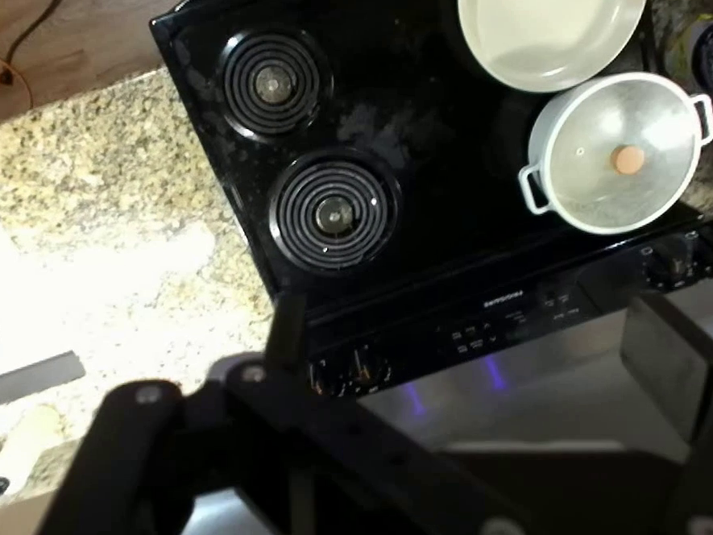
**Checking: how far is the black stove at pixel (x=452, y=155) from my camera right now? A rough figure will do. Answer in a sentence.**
The camera is 1.00 m from the black stove at pixel (x=452, y=155).

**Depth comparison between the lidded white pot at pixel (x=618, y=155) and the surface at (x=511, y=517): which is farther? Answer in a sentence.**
The lidded white pot at pixel (x=618, y=155) is the more distant one.

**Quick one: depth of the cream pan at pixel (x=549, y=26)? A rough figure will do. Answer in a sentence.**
It's about 0.93 m away.

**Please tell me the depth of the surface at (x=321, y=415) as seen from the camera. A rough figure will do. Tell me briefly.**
0.09 m, roughly.

